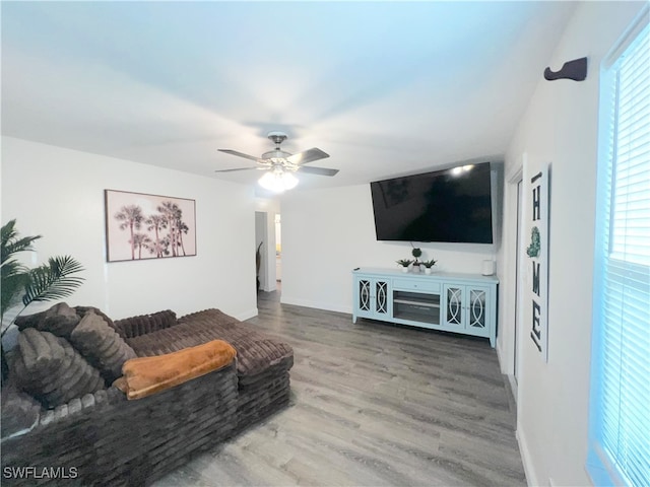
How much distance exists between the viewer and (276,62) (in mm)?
1327

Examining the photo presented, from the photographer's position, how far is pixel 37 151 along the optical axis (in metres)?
2.49

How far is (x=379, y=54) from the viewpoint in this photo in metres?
1.27

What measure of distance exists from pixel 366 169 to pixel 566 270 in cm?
275

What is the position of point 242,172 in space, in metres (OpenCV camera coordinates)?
(-1.12, -0.96, 3.70)

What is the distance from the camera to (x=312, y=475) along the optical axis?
66.8 inches

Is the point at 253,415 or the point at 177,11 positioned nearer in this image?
the point at 177,11

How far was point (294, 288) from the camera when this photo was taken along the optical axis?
18.3 ft

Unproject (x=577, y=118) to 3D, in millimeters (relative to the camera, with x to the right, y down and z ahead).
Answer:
(919, -457, 991)

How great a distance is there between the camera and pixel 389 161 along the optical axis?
10.4ft

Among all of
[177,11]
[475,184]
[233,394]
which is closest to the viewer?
[177,11]

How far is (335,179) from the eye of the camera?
4199 mm

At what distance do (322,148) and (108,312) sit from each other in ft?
9.58

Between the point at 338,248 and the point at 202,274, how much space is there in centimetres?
234

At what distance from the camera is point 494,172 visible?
359 cm

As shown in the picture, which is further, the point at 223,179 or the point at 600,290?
the point at 223,179

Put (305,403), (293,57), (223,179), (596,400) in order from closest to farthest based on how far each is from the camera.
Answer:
1. (596,400)
2. (293,57)
3. (305,403)
4. (223,179)

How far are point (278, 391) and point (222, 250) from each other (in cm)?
256

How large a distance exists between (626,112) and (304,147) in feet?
7.17

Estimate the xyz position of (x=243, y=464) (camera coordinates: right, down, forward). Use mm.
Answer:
(-534, 1444, 1779)

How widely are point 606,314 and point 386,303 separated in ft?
11.3

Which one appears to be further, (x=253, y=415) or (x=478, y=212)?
(x=478, y=212)

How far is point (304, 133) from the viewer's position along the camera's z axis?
2.22 meters
